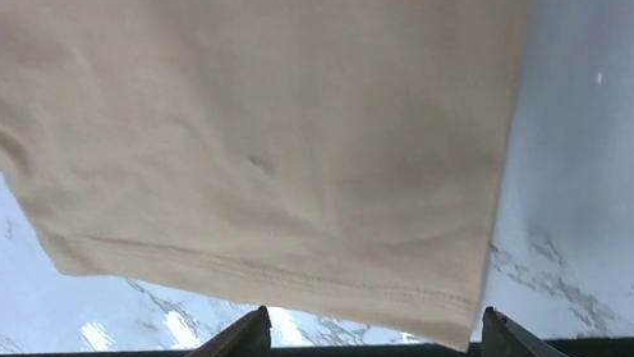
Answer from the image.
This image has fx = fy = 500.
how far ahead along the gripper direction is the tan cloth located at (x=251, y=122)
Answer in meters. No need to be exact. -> Looks like 0.05m.
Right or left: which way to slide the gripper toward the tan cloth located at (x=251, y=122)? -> Left, judging by the image.
